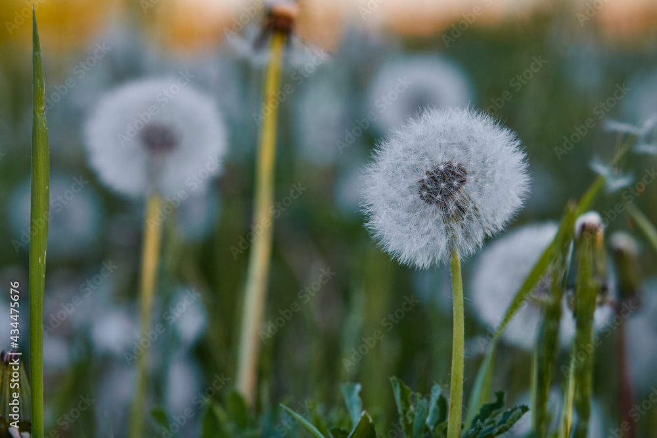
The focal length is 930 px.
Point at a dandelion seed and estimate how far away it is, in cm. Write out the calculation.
Pixel: (444, 185)
Edge pixels: (374, 235), (515, 135)
Size in the image = √((515 - 374)² + (235 - 135)²) = 173 px
Physical size ≈ 4.5 cm
Distance from the camera = focal length · physical size / size in the image = 930 · 4.5 / 173 = 24.2 cm
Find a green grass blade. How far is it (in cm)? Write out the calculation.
Pixel: (514, 306)
Edge pixels: (465, 423), (573, 206)
Size in the image = √((573 - 465)² + (423 - 206)²) = 242 px
Physical size ≈ 6.6 cm
Distance from the camera = focal length · physical size / size in the image = 930 · 6.6 / 242 = 25.4 cm
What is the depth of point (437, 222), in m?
0.238
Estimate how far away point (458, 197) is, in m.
0.237
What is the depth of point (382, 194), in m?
0.246
